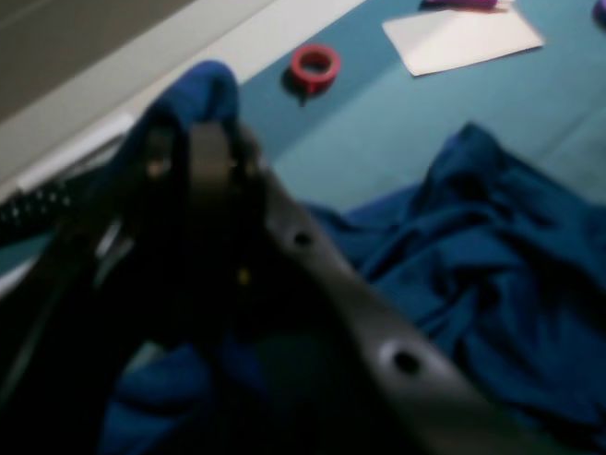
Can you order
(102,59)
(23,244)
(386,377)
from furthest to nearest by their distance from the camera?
(102,59), (23,244), (386,377)

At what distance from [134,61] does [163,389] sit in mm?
328

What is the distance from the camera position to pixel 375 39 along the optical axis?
1.714 feet

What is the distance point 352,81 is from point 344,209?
0.14 metres

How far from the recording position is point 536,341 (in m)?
0.40

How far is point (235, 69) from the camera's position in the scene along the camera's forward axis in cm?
48.7

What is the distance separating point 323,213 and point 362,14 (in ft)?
0.80

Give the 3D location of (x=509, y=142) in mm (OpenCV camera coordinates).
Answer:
(175, -75, 479)

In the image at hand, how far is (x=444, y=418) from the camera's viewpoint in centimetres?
6.0

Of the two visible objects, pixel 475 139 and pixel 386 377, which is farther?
pixel 475 139

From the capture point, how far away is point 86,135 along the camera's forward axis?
44.1 centimetres

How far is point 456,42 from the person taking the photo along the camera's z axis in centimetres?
52.7

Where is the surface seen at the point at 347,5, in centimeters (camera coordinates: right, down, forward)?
(4.4, -23.5, 54.2)

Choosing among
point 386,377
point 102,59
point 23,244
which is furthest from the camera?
point 102,59

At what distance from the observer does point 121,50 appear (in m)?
0.48

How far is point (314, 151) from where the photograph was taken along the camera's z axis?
0.46 meters

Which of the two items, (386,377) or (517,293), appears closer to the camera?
(386,377)

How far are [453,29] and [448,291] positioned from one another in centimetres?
28.4

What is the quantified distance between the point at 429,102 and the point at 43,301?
0.47 m

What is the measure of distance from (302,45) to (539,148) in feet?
0.77

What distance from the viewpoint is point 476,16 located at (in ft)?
1.79

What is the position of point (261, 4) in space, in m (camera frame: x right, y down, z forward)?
(-0.045, -0.239, 0.530)
